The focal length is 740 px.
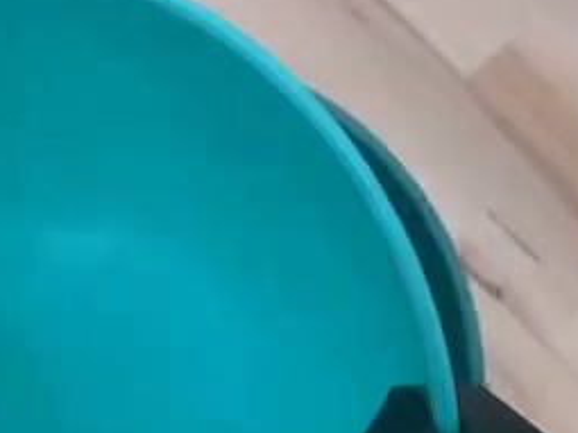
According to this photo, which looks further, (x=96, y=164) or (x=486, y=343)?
(x=486, y=343)

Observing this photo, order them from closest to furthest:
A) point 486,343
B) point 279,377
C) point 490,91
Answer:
point 279,377 < point 486,343 < point 490,91

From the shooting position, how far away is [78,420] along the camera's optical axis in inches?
6.09

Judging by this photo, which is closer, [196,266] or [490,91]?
[196,266]

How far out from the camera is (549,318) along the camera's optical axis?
10.26 inches

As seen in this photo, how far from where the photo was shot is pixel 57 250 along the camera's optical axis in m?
0.156

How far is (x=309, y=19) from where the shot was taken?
0.977 feet

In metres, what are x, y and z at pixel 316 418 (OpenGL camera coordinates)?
(0.005, -0.038, -0.136)

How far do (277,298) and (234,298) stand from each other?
0.010m

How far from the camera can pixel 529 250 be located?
268 mm

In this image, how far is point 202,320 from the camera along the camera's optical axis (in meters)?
0.149

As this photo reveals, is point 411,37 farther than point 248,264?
Yes

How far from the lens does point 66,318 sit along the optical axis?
157 mm

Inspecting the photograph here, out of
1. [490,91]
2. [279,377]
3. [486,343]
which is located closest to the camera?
[279,377]

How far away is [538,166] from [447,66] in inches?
2.07

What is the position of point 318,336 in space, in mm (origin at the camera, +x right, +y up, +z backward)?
(6, -22, -136)

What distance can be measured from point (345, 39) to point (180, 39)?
0.180 meters

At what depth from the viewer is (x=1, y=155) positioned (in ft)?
0.485

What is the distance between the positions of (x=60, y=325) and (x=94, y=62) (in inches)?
2.21

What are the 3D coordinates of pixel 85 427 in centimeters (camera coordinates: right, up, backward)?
(-4.2, -4.4, -15.4)

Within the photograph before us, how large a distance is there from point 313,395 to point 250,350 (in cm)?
1.6

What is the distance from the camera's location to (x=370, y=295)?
12.9 centimetres
